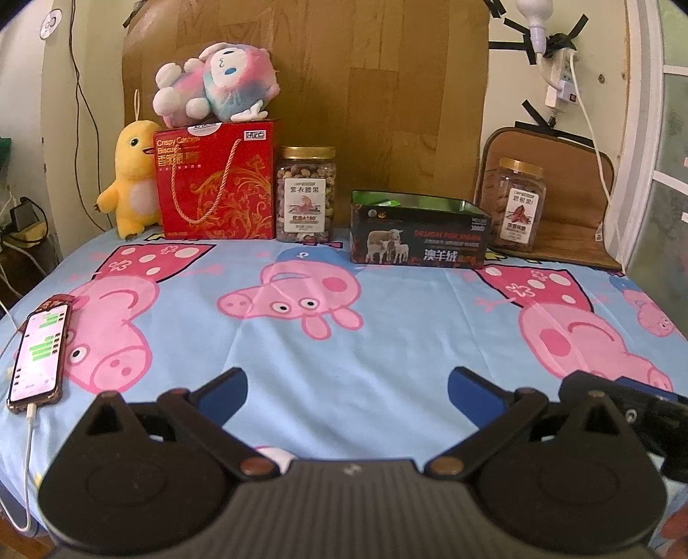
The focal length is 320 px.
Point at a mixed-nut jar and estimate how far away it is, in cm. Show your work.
Location: (306, 194)
Endpoints: (276, 193), (333, 195)
Apparent size = √((333 − 276)² + (195 − 193)²) = 57 px
Real size ≈ 8.8 cm
Depth = focal length × real size ÷ apparent size = 320 × 8.8 ÷ 57 = 49.4 cm
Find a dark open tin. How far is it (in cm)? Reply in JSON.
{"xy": [419, 230], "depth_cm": 42.3}
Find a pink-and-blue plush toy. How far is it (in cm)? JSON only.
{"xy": [215, 84], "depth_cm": 38.5}
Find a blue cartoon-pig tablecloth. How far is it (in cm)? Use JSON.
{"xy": [387, 327], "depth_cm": 31.8}
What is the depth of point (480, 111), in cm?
51.3
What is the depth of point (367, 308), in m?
0.346
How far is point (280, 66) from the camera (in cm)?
47.0
